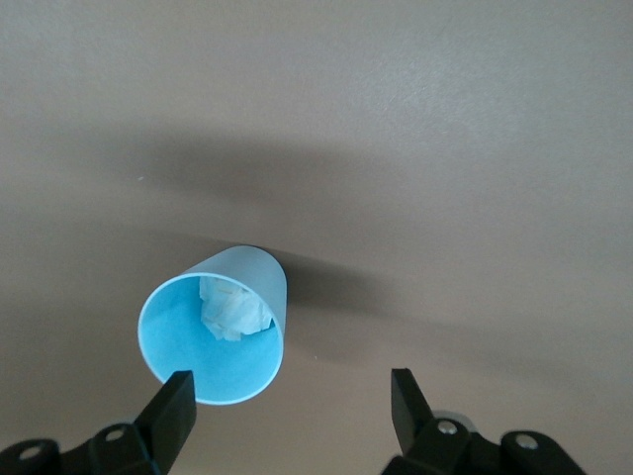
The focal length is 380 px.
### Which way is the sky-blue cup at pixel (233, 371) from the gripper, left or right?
left

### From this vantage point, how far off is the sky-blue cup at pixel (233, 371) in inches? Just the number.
9.0

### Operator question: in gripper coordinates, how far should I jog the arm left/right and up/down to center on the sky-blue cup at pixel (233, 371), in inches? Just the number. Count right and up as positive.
[-1.5, -1.0]

